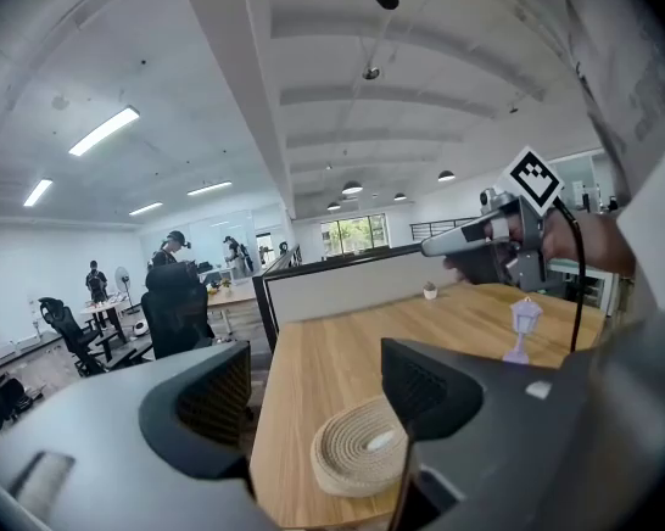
Along the viewing direction, how far away is the surface at x=223, y=224? In centimetres, please.
501.5 cm.
How far apart, point to point, are the surface at x=422, y=203 and the surface at x=223, y=224? In centimetres, please.
746.6 cm.
Of the surface at x=269, y=111 and the surface at x=311, y=91, which one is farther from the camera?
The surface at x=311, y=91.
how far between the surface at x=350, y=333 and the surface at x=269, y=111
In centimetres, please.
158.2 cm.
Measure the straight-line distance from the surface at x=180, y=298 to the surface at x=391, y=320. In centimetres, please.
129.5 cm.
How far is the surface at x=391, y=320 from me, looking through this camera? In centimetres, please.
78.4 cm.
Can you tell how far the surface at x=422, y=203 is from the camera? In centimetres, please.
702.4 cm.
